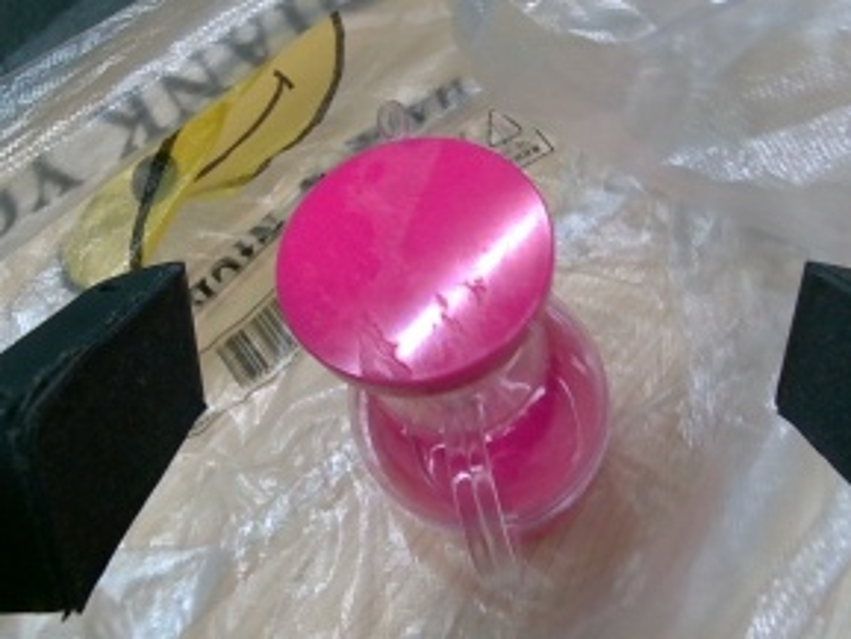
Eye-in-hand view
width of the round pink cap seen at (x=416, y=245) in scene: 4.2 centimeters
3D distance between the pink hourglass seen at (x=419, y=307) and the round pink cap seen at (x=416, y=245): 1.0 centimeters
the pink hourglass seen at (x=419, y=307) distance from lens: 9.2 centimeters
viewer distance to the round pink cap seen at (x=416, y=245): 9.7 centimeters
